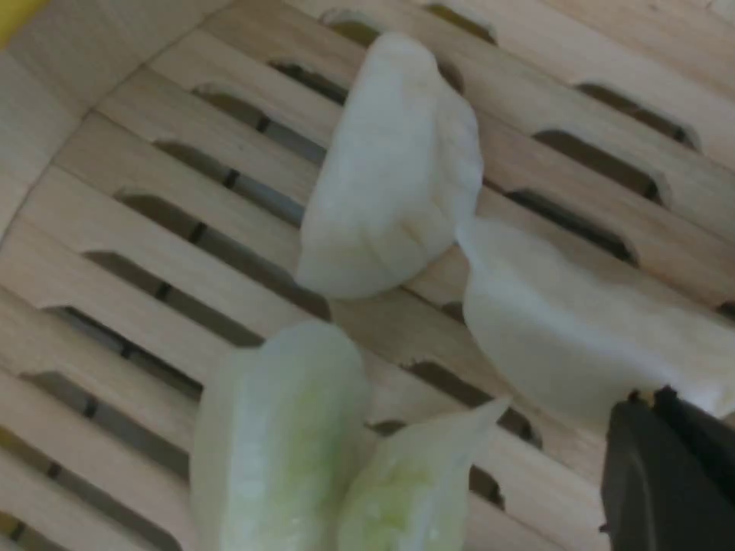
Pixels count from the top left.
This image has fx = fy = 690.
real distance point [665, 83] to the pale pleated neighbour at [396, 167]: 64mm
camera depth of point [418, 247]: 136mm
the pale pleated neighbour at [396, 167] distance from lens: 127mm
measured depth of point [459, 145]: 136mm
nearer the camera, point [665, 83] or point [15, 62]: point [15, 62]
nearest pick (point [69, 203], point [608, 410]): point [608, 410]
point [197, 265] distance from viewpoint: 146mm
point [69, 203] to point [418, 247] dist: 75mm
